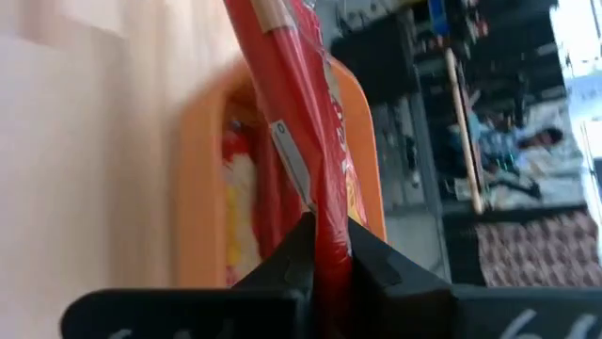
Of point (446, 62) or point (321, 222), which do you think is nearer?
point (321, 222)

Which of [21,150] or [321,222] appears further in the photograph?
[21,150]

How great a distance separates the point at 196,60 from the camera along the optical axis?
313 millimetres

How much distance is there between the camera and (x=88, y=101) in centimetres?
22.5

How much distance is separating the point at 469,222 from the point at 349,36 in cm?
207.4

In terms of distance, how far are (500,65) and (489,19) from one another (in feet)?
1.361

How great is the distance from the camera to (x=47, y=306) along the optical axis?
18.8 cm

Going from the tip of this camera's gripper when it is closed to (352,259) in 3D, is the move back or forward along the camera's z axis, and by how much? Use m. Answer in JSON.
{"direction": "back", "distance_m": 0.032}

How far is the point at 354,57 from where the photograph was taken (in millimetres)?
2197

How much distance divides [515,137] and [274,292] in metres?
3.240

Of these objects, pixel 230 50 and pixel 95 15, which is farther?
pixel 230 50

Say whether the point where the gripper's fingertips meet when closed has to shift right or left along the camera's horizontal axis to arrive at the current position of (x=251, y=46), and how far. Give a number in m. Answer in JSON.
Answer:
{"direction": "left", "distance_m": 0.024}

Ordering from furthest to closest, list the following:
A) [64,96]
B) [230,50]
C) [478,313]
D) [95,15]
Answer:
[230,50]
[95,15]
[64,96]
[478,313]

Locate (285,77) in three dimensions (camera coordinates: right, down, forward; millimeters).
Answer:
(-4, -25, 82)

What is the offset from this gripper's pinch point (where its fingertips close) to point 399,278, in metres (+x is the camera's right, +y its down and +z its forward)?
(0.010, 0.003, -0.048)

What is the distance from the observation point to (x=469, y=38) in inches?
92.65

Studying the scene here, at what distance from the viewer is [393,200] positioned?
2863 millimetres

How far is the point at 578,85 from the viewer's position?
7.796 ft

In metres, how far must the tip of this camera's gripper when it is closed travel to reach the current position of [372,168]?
0.227

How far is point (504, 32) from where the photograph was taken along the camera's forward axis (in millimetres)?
2392

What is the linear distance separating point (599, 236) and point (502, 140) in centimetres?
106.4

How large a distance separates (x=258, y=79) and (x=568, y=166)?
11.027 feet

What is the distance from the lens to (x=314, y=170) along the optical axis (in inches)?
3.16

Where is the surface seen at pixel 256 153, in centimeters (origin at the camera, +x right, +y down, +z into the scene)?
(-3.9, -1.6, 28.2)

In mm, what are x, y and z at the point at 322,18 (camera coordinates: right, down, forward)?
(171, -1129, 2255)

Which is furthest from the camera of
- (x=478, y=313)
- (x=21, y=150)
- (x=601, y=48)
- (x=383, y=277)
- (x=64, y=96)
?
(x=601, y=48)

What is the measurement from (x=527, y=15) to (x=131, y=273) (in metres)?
2.927
